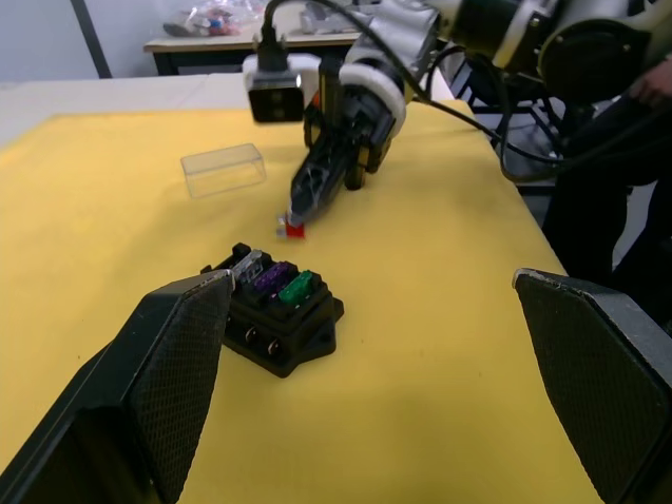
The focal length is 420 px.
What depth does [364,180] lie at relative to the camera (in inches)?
12.18

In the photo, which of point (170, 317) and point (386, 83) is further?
point (386, 83)

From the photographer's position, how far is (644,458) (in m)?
0.060

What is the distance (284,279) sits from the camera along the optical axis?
0.191 meters

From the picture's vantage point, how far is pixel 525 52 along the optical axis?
0.283 m

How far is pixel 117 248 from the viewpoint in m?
0.262

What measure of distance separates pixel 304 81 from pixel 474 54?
0.132 meters

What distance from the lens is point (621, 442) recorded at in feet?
0.211

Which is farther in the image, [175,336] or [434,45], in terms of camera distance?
[434,45]

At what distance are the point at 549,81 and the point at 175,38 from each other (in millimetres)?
932

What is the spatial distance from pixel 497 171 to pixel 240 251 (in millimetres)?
217

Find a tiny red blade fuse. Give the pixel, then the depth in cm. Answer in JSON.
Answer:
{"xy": [294, 228], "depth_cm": 26.4}

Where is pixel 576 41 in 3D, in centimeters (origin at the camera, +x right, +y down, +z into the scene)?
(14.8, -12.9, 25.2)

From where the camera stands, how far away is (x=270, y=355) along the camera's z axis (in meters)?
0.178

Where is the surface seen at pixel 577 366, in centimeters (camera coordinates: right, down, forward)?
(4.5, 2.1, 7.6)

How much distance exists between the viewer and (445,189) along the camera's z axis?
11.98 inches

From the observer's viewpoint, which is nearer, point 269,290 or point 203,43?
point 269,290

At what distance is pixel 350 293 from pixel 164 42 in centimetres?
96.0
